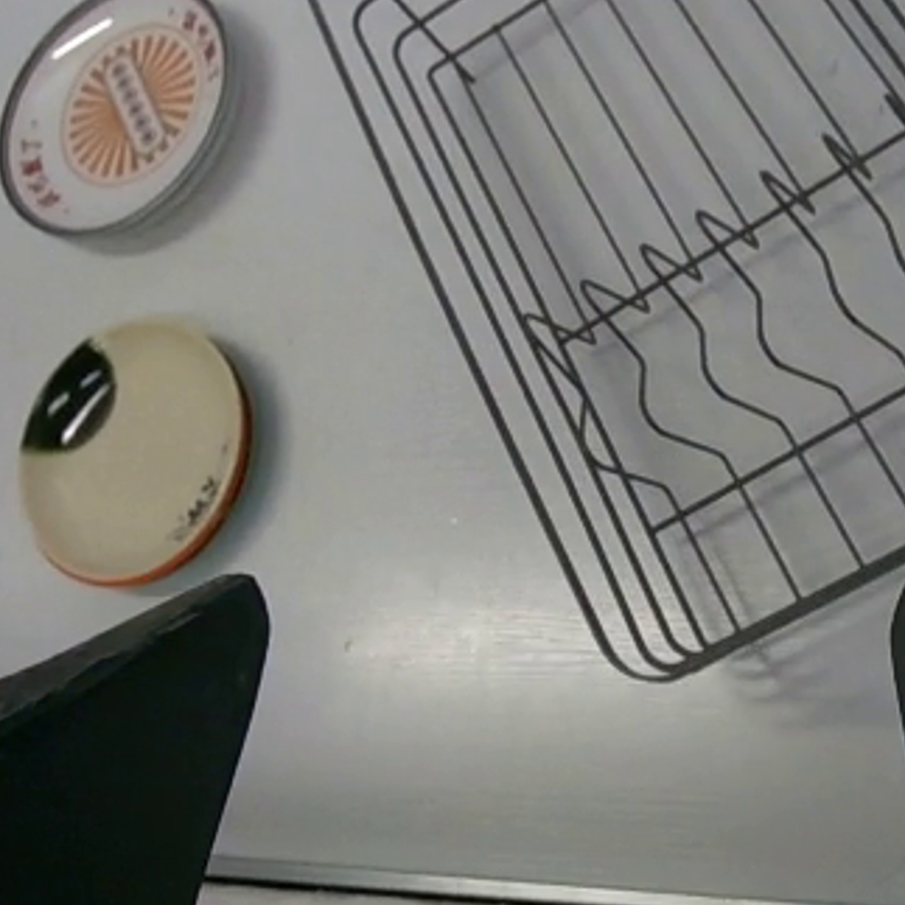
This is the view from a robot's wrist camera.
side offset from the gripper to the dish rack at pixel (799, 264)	Right 9.2 cm.
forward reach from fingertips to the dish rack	33.3 cm.
